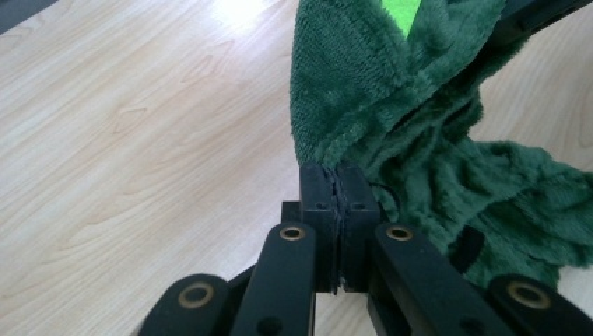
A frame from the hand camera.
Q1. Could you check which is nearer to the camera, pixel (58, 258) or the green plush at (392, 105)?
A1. green plush at (392, 105)

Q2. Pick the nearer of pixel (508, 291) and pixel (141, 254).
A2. pixel (508, 291)

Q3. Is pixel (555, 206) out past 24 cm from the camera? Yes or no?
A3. No.

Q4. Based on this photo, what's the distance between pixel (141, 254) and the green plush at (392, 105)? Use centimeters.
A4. 18.6

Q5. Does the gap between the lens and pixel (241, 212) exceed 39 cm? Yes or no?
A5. No.

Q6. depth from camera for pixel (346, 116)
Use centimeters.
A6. 10.1

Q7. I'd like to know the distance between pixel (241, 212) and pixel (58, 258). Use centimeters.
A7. 12.7

